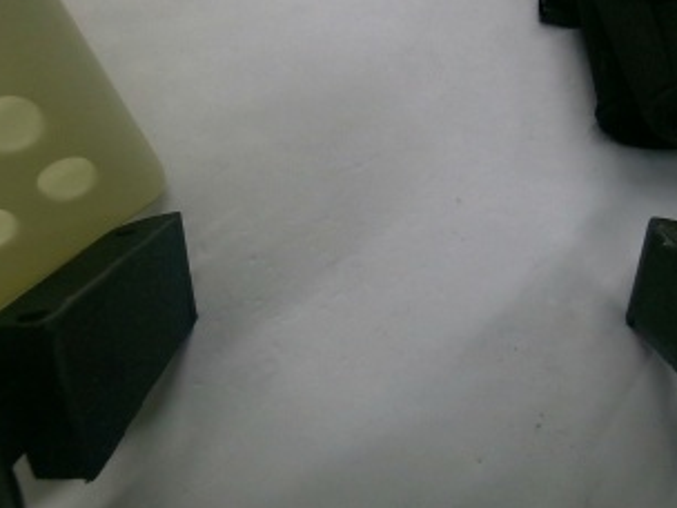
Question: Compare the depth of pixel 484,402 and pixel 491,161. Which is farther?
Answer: pixel 491,161

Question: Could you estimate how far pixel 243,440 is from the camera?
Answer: 9.1 centimetres

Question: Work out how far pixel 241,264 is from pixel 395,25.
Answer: 7.7 centimetres

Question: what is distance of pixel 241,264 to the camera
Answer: 10.5 centimetres

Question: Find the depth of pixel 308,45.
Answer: 12.8 centimetres

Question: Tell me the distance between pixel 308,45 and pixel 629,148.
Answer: 8.5 centimetres

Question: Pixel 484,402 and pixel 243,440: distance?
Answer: 4.5 centimetres

